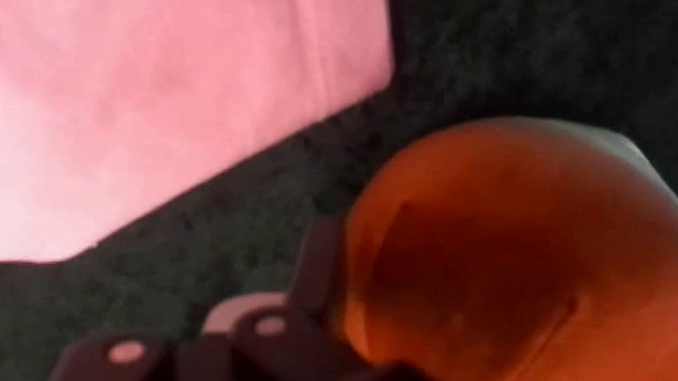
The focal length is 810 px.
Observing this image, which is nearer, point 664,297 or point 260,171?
point 664,297

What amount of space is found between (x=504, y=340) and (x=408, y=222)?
3.1 centimetres

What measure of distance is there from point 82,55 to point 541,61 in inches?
4.11

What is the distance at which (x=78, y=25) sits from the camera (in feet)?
0.54

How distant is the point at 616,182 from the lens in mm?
156

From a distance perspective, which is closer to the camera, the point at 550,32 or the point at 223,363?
the point at 223,363

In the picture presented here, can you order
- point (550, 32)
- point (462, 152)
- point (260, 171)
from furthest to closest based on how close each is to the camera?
point (260, 171) > point (550, 32) > point (462, 152)

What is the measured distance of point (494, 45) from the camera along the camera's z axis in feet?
0.63

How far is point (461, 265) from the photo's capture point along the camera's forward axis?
0.15 meters

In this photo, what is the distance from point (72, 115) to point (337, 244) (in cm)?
6.7

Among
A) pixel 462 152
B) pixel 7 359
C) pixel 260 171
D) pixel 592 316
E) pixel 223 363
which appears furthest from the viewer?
pixel 7 359

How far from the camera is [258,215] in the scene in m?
0.22

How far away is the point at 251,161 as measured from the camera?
0.21 meters

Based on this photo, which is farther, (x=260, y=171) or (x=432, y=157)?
(x=260, y=171)

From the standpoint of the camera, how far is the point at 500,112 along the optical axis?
0.658 ft

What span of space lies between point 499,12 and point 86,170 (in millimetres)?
100

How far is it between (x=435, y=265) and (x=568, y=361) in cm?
3.0

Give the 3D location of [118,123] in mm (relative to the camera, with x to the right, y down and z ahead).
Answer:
(-46, -14, 176)

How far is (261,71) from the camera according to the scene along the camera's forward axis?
17.5 cm

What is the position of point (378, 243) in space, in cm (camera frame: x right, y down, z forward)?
(0.8, 1.1, 16.3)

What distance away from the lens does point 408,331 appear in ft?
0.50

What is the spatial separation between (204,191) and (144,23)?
0.06 m

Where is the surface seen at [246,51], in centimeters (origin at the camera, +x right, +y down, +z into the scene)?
(-1.9, -3.0, 17.2)
